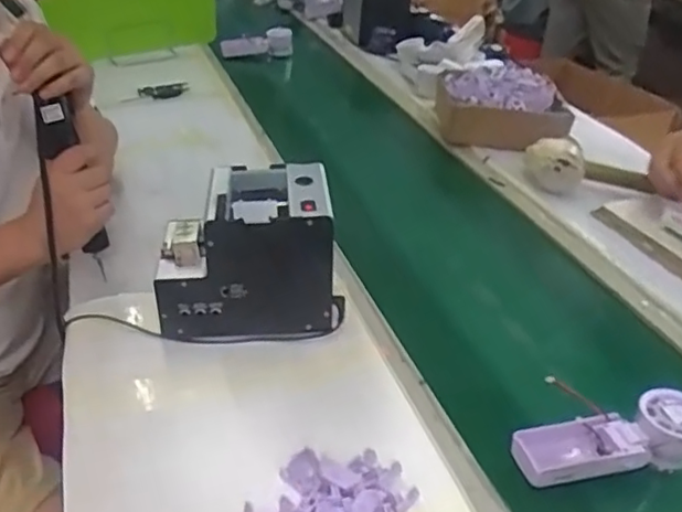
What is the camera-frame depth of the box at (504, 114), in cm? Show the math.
Edges: (441, 134), (572, 112)
Physical span parallel to the image plane ≈ 23.6 cm
Span in the image = √((572 - 441)² + (134 - 112)²) = 133 px
Focal length ≈ 680 px
Depth = focal length · physical span / span in the image = 680 · 23.6 / 133 = 120.7 cm
